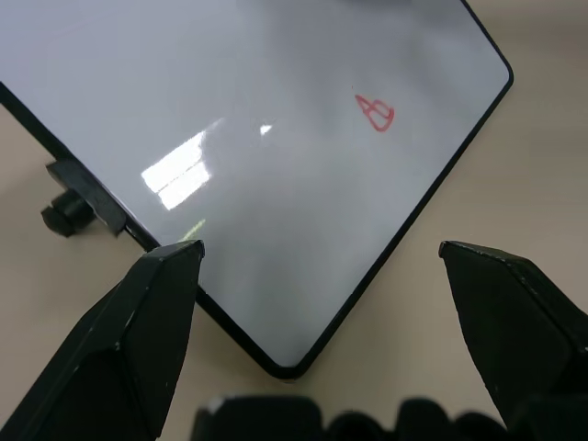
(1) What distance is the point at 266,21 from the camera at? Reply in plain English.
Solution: The point at 266,21 sits 16.8 cm from the camera.
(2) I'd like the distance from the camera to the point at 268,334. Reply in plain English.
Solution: In camera coordinates, the point at 268,334 has a depth of 13.7 cm.
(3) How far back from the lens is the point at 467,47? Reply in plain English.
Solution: In camera coordinates, the point at 467,47 has a depth of 23.5 cm.
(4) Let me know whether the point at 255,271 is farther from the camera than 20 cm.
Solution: No.
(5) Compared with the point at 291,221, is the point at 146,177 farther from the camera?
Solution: No.
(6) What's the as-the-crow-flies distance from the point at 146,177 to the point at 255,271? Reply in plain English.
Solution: As the crow flies, the point at 146,177 to the point at 255,271 is 5.4 cm.
